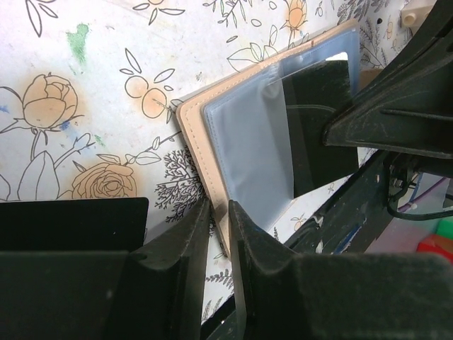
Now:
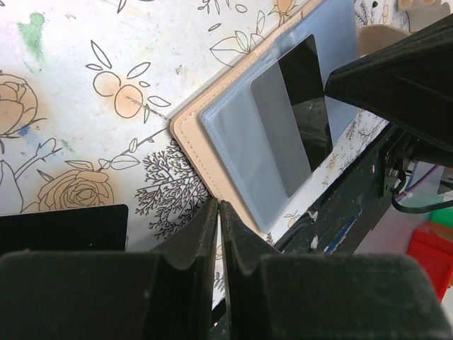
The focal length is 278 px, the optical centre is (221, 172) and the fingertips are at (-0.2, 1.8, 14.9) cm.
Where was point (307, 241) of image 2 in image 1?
[312, 246]
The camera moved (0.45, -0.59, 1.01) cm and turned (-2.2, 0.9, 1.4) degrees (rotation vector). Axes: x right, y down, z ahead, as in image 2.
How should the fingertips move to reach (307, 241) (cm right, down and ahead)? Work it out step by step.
In image 1: (312, 246)
Lens distortion: small
Without the rotation = (312, 246) rotated by (2.2, -0.9, -1.4) degrees = (308, 232)
Disparity in y = 232 - 241 = -9 px, too small to triangulate
Estimated depth ≈ 25.3 cm
Right of the camera = (x - centre x) × depth / focal length = (307 - 221) × 25.3 / 278 = 7.8 cm
Down from the camera = (y - centre y) × depth / focal length = (241 - 172) × 25.3 / 278 = 6.3 cm
Offset = (right, down, depth) - fingertips = (7.8, 6.3, 25.3) - (-0.2, 1.8, 14.9) = (8.0, 4.5, 10.4) cm
If I closed now, would that point be between the fingertips? no
